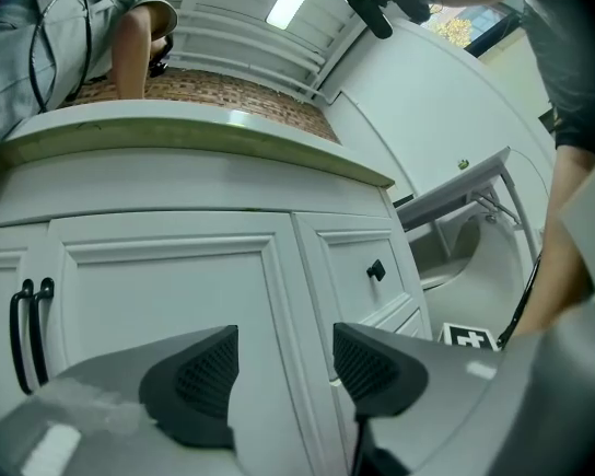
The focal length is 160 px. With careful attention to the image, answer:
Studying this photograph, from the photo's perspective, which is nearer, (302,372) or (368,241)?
(302,372)

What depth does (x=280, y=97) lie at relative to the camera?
1407 mm

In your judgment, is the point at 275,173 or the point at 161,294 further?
the point at 275,173

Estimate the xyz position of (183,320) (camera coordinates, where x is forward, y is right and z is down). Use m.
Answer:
(0.117, -0.099, 0.073)

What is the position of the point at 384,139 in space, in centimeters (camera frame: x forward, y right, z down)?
(127.7, 79.0, -87.2)

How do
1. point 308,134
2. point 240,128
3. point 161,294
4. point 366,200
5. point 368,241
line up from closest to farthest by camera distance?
point 161,294
point 240,128
point 308,134
point 368,241
point 366,200

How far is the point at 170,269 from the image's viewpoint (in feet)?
0.412

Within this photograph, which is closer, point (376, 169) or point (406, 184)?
point (376, 169)

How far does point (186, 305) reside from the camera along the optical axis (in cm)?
12.3

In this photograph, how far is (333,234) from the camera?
24.1cm

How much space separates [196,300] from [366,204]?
0.346m

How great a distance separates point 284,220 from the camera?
8.25 inches

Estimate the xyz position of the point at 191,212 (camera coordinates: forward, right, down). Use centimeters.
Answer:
(15.0, -10.9, -2.7)

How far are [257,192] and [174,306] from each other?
0.525 feet

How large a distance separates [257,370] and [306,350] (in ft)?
0.186

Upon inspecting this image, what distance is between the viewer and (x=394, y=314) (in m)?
0.262

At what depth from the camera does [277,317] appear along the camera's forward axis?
0.161m

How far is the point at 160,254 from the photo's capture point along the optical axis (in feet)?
0.403

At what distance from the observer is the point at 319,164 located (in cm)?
28.1

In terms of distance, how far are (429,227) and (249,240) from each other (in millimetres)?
1346

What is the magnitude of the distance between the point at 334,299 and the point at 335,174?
0.235 meters

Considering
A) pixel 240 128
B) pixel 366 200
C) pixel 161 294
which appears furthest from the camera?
pixel 366 200

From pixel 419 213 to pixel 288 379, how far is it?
2.674 feet
